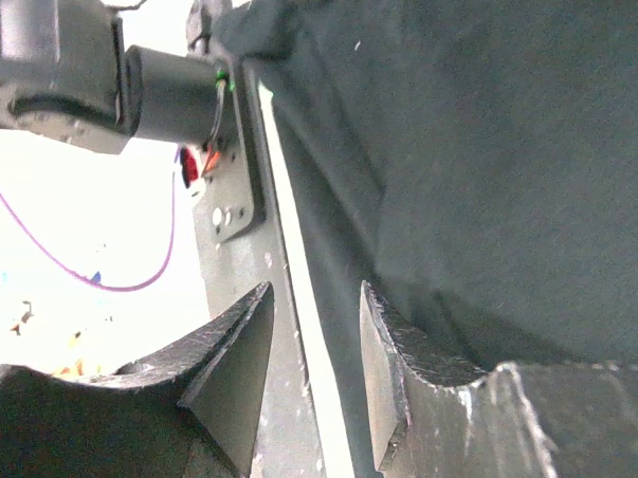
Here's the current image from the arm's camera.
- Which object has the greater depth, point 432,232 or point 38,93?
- Point 38,93
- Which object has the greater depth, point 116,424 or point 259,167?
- Point 259,167
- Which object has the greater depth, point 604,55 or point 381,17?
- Point 381,17
